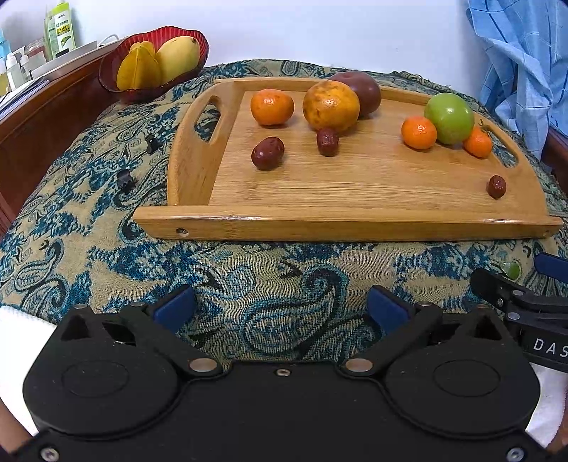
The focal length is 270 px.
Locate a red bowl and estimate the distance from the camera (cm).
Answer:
[117, 85], 34.2 cm

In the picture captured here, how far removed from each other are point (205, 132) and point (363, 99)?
0.17 meters

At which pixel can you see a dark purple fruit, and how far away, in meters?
[361, 89], 0.246 meters

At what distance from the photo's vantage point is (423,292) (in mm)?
150

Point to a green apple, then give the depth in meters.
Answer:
(449, 117), 0.216 meters

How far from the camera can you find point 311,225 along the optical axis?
6.02 inches

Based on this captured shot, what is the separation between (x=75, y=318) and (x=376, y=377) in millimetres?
101

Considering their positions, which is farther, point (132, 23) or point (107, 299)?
point (132, 23)

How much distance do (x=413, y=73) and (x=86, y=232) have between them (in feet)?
2.54

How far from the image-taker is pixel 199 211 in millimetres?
150

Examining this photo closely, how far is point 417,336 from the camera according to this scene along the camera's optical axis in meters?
0.07

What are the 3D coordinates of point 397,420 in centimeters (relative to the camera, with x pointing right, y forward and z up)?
(2.4, 4.0, -4.1)

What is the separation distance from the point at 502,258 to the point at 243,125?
0.896ft

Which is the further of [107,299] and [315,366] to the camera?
[107,299]

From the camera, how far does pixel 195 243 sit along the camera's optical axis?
17.0cm

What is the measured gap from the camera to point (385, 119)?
275mm

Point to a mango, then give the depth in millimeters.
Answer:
[177,57], 346 millimeters

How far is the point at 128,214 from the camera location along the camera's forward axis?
188 millimetres

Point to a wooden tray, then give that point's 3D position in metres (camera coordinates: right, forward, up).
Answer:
(319, 198), at (0.026, 0.185, 0.018)

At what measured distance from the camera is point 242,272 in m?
0.15

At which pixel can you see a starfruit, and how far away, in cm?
(137, 67), 31.4 cm

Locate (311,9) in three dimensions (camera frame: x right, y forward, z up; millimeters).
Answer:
(71, 476, 512)

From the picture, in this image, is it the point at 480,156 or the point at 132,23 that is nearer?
the point at 480,156
